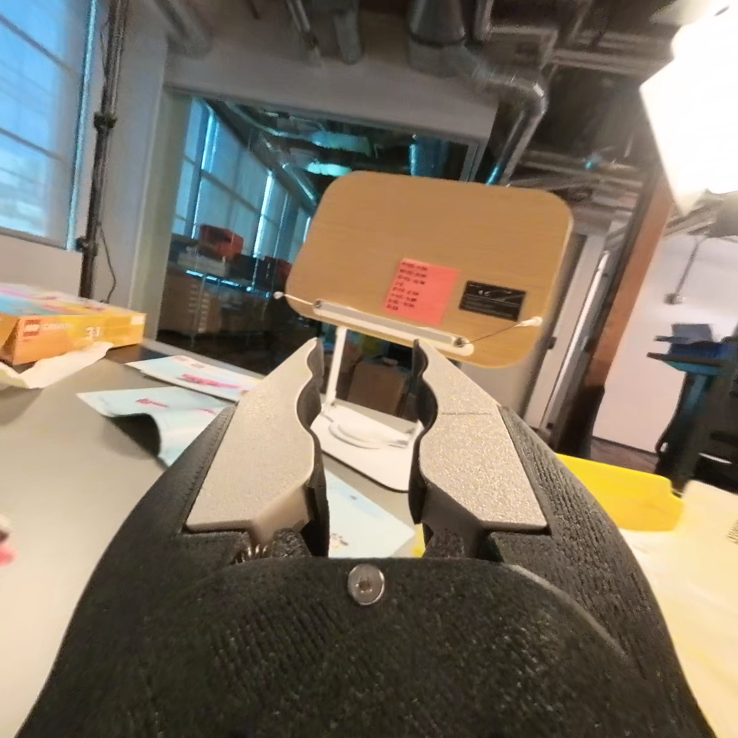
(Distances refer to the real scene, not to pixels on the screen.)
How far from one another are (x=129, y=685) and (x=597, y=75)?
3.753 metres

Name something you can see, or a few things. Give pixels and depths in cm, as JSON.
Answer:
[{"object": "wooden book stand", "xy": [431, 247], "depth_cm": 40.9}]

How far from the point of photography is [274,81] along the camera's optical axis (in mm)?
2660

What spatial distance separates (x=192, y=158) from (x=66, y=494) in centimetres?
485.7

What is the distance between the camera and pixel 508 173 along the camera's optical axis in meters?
2.910

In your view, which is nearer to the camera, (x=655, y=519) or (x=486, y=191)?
(x=655, y=519)

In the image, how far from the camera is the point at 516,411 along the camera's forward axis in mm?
4000

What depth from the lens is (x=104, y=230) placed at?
2.925 m

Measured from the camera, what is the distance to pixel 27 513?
0.616 ft

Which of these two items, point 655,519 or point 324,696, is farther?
point 655,519

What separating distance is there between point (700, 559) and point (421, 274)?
34.6 cm

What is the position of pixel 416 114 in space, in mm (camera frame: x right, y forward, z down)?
(387, 2522, -2071)

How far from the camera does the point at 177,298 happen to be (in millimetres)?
3532

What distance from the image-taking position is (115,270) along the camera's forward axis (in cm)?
296.3

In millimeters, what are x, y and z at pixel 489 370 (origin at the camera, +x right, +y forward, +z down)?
(1560, 4009, 22)

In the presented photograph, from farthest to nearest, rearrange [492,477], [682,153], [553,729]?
[682,153] → [492,477] → [553,729]

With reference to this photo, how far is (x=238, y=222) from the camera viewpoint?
4.878 m

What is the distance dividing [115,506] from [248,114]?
4432mm
